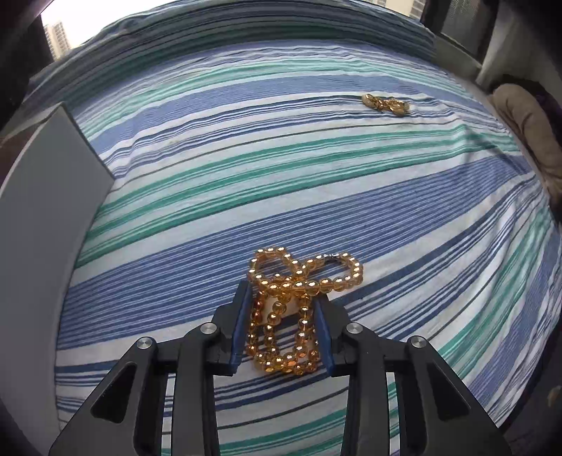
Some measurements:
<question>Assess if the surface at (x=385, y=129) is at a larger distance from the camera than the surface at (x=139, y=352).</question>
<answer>yes</answer>
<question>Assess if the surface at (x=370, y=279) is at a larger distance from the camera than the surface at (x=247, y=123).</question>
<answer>no</answer>
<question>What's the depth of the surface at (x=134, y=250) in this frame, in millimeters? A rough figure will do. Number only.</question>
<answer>133</answer>
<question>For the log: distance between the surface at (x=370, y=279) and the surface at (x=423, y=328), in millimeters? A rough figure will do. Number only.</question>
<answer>57</answer>
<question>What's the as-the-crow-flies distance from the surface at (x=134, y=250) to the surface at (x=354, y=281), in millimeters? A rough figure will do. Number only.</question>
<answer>153</answer>
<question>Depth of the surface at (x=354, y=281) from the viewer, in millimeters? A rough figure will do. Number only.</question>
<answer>122</answer>
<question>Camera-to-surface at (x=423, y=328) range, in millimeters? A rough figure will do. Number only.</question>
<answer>117</answer>
